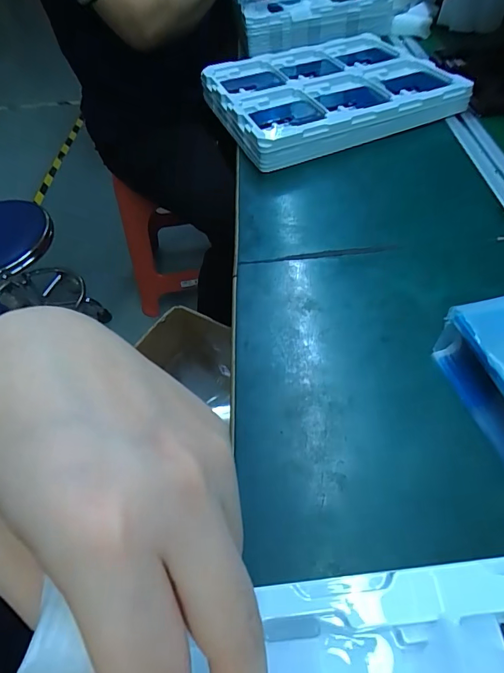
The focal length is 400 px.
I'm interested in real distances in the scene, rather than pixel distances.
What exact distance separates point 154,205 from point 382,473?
1034 millimetres

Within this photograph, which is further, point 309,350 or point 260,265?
point 260,265

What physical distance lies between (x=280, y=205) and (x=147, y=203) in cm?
75.3

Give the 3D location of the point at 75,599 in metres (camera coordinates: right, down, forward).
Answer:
(-0.041, 0.062, 0.095)

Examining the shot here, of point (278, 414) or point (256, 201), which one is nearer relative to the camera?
point (278, 414)

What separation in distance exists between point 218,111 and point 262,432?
538 millimetres

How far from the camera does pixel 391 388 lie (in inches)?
12.97

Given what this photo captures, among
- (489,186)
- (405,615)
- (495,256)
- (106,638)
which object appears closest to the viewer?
(106,638)

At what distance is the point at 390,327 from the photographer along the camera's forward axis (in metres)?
0.364

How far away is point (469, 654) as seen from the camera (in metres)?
0.131

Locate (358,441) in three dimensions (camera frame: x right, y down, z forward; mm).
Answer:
(80, 78, 302)

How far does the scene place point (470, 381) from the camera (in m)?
0.318

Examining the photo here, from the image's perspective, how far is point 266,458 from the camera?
30.7 cm

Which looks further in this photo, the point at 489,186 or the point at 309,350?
the point at 489,186

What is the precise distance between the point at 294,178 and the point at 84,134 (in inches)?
82.93

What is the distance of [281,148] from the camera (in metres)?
0.521

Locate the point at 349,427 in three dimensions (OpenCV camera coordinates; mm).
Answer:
(74, 69, 309)

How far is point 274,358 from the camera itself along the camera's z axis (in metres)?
0.355

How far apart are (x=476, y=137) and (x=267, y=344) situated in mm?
439

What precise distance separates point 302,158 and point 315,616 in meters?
0.520

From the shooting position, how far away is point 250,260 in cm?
43.4

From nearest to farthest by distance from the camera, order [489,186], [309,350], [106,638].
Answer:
[106,638]
[309,350]
[489,186]

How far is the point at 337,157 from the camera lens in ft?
1.794
